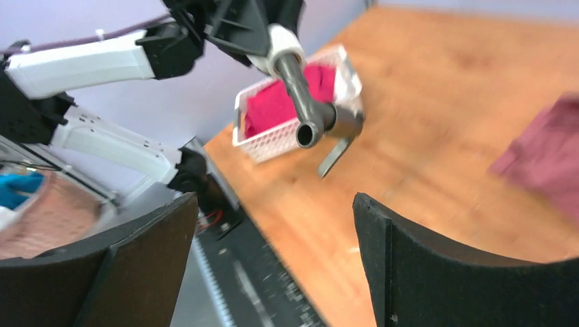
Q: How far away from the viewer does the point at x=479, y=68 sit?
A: ~0.571m
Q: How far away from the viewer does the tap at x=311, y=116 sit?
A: ~0.224m
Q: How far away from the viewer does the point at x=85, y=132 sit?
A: ~0.461m
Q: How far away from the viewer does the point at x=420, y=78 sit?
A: ~0.628m
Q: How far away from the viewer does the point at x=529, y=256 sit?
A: ~0.357m
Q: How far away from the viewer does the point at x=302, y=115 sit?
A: ~0.227m
